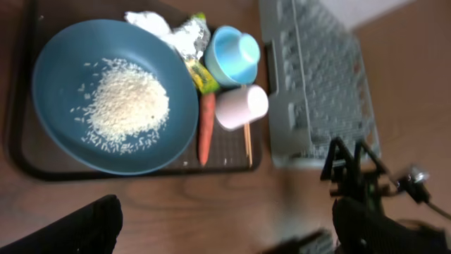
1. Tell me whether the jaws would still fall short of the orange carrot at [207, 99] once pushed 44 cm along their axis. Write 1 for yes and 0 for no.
0
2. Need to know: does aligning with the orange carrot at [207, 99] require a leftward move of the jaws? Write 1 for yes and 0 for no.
1
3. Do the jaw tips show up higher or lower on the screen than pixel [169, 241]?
The jaw tips are higher in the camera image.
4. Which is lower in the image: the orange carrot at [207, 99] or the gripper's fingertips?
In the image, the gripper's fingertips appear lower than the orange carrot at [207, 99].
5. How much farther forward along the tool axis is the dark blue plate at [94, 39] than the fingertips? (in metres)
Roughly 0.249 m ahead of the tips.
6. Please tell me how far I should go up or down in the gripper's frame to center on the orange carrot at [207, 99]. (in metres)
Move the gripper 0.062 m down.
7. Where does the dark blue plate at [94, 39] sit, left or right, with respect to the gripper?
That's left.
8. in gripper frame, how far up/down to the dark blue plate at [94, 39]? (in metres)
You'd move 0.044 m up.
